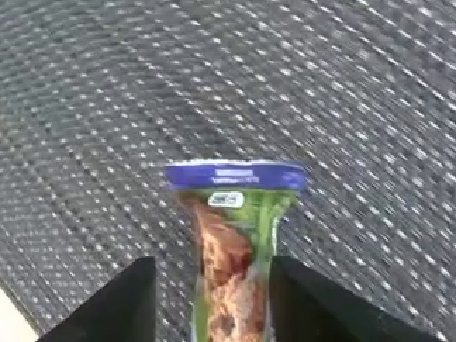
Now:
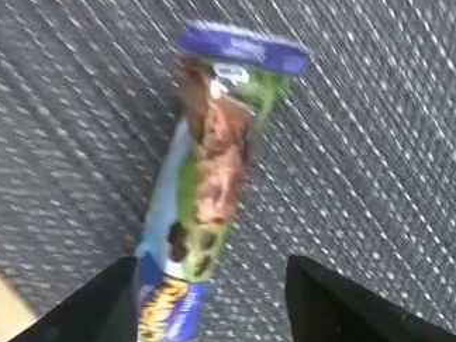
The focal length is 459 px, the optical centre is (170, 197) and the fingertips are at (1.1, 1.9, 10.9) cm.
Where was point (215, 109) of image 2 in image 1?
[209, 240]
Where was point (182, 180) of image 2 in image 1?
[197, 314]
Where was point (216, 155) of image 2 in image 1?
[219, 285]
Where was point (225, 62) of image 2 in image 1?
[219, 192]
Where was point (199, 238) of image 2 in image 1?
out of view
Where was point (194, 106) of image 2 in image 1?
[197, 240]
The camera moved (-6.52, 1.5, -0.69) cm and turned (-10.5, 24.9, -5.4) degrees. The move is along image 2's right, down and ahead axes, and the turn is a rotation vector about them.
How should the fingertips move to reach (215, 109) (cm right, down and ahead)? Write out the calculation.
Same point in image 1: (209, 240)
Lens distortion: small
With the camera's turn undone = (209, 240) rotated by (10.5, -24.9, 5.4) degrees = (2, 148)
Shift in x = 2 - 215 = -213 px
Pixels from centre = 2 - 170 = -168 px
Depth = (focal length × move right - pixels from centre × move ahead) / shift = (459 × (-6.52) - (-168) × (-0.69)) / (-213) = (-2992.68 - 115.92) / (-213) = -3108.6 / (-213) = 14.6 cm
Right of the camera = (x - centre x) × depth / focal length = (215 - 170) × 14.6 / 459 = 1.4 cm
Down from the camera = (y - centre y) × depth / focal length = (109 - 197) × 14.6 / 459 = -2.8 cm
Offset = (right, down, depth) - fingertips = (1.4, -2.8, 14.6) - (1.1, 1.9, 10.9) = (0.3, -4.7, 3.7) cm
Is that point where the fingertips would close? no
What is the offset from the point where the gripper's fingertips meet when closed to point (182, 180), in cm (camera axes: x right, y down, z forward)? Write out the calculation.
Same point in image 1: (197, 314)
Lens distortion: small
With the camera's turn undone = (197, 314) rotated by (10.5, -24.9, 5.4) degrees = (-17, 224)
Shift in x = -17 - 182 = -199 px
Pixels from centre = -17 - 170 = -187 px
Depth = (focal length × move right - pixels from centre × move ahead) / shift = (459 × (-6.52) - (-187) × (-0.69)) / (-199) = (-2992.68 - 129.03) / (-199) = -3121.71 / (-199) = 15.7 cm
Right of the camera = (x - centre x) × depth / focal length = (182 - 170) × 15.7 / 459 = 0.4 cm
Down from the camera = (y - centre y) × depth / focal length = (180 - 197) × 15.7 / 459 = -0.6 cm
Offset = (right, down, depth) - fingertips = (0.4, -0.6, 15.7) - (1.1, 1.9, 10.9) = (-0.7, -2.5, 4.8) cm
Is that point where the fingertips would close? no
